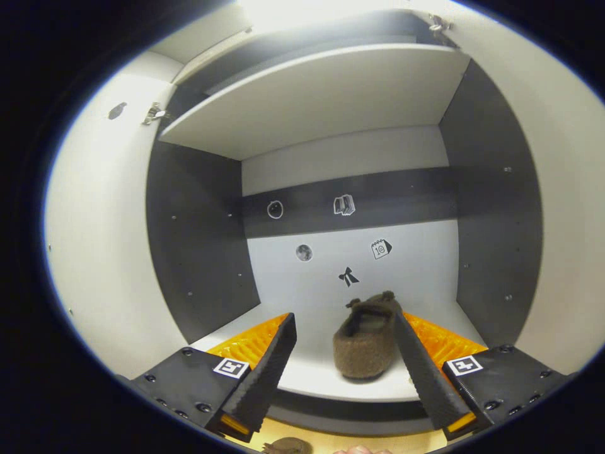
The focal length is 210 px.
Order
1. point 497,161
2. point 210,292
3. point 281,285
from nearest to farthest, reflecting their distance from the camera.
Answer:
point 497,161 < point 210,292 < point 281,285

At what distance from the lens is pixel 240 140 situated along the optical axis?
379 mm

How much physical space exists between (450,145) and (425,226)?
19.2 cm

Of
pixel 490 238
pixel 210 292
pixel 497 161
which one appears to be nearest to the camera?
pixel 497 161

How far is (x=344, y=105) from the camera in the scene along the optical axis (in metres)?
0.267

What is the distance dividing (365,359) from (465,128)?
0.371 m

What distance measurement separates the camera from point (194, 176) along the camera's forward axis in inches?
14.53

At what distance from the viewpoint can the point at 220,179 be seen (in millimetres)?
446

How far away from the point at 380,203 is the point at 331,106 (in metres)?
0.230

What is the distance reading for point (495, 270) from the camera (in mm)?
157

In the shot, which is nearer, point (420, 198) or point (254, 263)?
point (420, 198)

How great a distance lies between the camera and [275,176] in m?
0.473

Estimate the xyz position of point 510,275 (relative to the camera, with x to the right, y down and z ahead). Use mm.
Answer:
(215, 60, 120)

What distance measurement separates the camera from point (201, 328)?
1.048 feet

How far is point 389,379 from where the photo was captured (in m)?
0.162

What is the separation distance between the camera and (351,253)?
0.406 m

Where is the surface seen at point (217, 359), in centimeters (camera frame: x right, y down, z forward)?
(-4.7, 7.1, 7.2)

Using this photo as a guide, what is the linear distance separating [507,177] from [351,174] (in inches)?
11.96

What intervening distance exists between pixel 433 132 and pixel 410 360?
0.443 m

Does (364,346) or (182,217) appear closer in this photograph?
(364,346)

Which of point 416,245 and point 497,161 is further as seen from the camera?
point 416,245

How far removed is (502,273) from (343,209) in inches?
12.64

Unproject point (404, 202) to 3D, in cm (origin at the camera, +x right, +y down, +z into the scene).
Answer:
(19.8, -5.6, 35.3)
